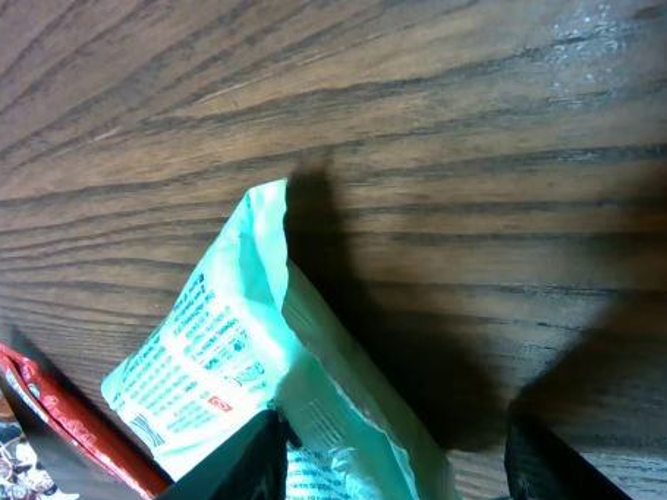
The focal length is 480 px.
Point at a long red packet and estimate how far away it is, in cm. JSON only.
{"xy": [81, 427], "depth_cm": 20.7}
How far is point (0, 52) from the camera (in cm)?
11.5
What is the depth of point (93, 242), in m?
0.140
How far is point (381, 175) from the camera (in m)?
0.082
